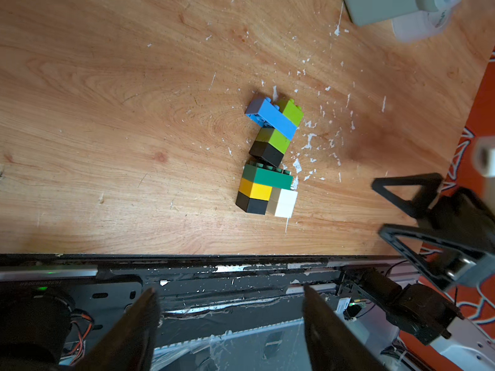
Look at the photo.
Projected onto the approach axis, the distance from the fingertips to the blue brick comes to 20.4 cm.
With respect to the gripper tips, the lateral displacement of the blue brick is 4.3 cm to the right.
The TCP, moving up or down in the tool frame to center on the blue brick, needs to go 4.2 cm up.
